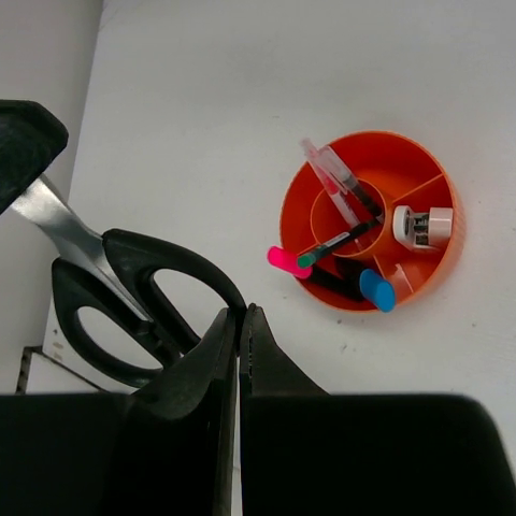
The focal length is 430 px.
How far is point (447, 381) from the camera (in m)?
0.388
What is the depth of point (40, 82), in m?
0.684
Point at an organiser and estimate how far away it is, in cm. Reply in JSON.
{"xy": [418, 161], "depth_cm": 34.8}
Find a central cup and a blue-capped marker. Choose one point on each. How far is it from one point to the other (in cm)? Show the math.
Central cup: pixel (338, 187), depth ≈ 32.0 cm
Blue-capped marker: pixel (377, 290), depth ≈ 31.2 cm
Gap in the image plane ≈ 8.2 cm
Depth gap = 32.0 − 31.2 = 0.8 cm
Total distance = √(gap in the image plane² + depth gap²) = √(8.2² + 0.8²) = 8.2 cm
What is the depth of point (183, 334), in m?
0.147
